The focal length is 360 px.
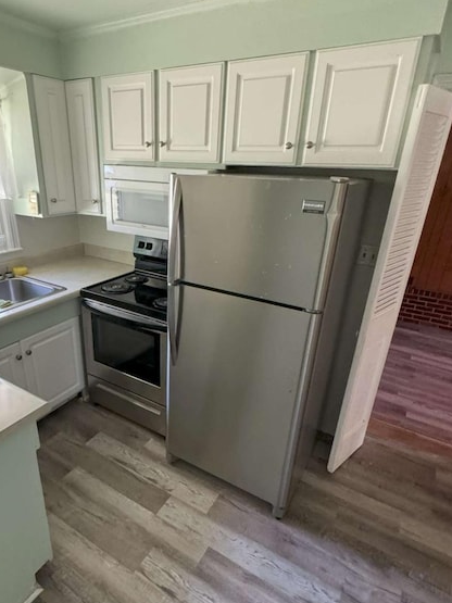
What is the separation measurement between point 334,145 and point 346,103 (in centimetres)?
17

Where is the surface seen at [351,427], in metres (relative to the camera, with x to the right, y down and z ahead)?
(0.71, 0.75, 2.20)

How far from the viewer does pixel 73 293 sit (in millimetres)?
2171

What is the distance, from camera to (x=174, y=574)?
1.52 metres

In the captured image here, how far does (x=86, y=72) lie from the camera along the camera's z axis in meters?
2.26

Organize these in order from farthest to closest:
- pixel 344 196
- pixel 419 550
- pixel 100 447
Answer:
pixel 100 447 → pixel 419 550 → pixel 344 196

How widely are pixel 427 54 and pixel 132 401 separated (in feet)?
7.41

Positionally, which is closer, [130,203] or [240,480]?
[240,480]

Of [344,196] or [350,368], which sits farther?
[350,368]

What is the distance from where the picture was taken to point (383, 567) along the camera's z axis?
1707 millimetres

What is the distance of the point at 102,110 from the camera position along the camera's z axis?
7.43ft

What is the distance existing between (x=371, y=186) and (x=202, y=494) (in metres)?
1.84

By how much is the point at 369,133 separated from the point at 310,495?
1.85 metres

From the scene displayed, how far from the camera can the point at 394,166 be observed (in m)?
1.70

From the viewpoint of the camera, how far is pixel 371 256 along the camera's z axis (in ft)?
6.77

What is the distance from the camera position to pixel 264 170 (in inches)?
87.8

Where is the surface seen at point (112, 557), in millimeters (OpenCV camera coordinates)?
(-524, 1174, 1539)

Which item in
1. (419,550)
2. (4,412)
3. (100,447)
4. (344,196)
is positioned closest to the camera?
(4,412)

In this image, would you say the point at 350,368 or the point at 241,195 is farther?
the point at 350,368

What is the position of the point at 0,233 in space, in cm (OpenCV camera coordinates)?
(-162, -49, 241)

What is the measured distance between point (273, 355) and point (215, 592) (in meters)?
1.04

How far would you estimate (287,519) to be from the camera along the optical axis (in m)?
1.88

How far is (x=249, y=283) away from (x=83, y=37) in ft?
6.36
